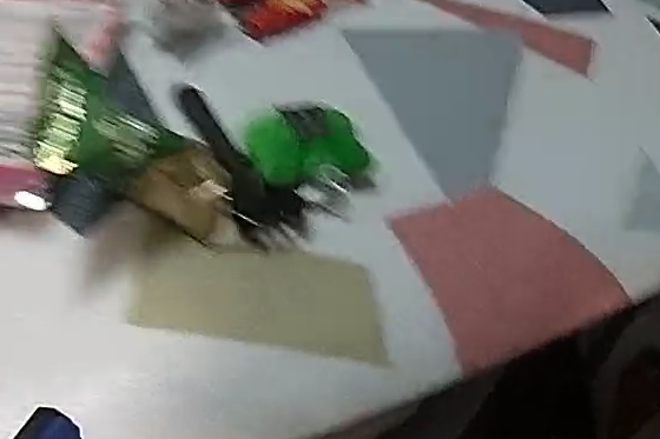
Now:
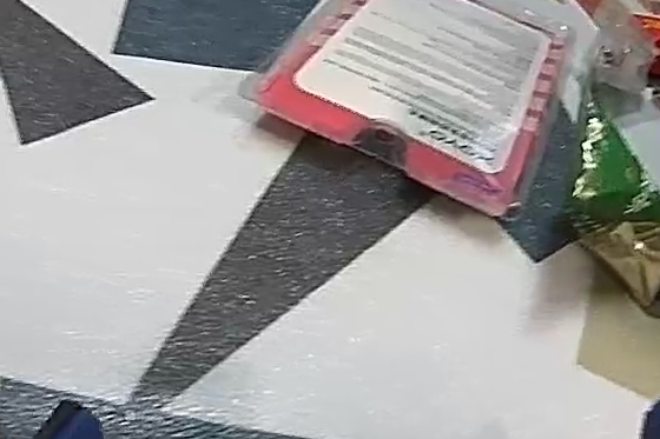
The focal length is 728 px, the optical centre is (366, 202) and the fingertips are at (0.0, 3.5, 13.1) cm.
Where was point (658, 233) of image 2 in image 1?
[182, 170]
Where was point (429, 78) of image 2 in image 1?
out of view
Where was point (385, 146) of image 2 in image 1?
out of view
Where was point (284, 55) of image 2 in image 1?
out of view
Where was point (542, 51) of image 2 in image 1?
[99, 22]
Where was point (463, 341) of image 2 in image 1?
[15, 334]
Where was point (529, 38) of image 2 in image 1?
[87, 14]
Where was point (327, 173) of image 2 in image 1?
out of view
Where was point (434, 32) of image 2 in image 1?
out of view
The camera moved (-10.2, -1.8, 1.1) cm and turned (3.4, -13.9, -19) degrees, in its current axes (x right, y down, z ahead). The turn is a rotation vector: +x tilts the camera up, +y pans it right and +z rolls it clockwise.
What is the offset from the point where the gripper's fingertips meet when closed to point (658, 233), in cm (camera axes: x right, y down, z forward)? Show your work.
Same point in image 1: (182, 170)
Lens distortion: too large to triangulate
Estimated depth ≈ 24.9 cm
Right of the camera ≈ 10.6 cm
Down from the camera ≈ 1.1 cm
From the fingertips = (right, down, depth) − fingertips = (10.6, 1.1, 24.9) − (0.0, 3.5, 13.1) = (10.6, -2.4, 11.8) cm
Between the fingers? no
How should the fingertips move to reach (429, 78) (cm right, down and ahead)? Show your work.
Same point in image 1: out of view, so can't triangulate
Estimated depth ≈ 29.7 cm
Right of the camera = (x − centre x) × depth ÷ focal length = (429 − 366) × 29.7 ÷ 728 = 2.6 cm
Down from the camera = (y − centre y) × depth ÷ focal length = (78 − 202) × 29.7 ÷ 728 = -5.1 cm
From the fingertips = (right, down, depth) − fingertips = (2.6, -5.1, 29.7) − (0.0, 3.5, 13.1) = (2.6, -8.6, 16.6) cm
Between the fingers? no
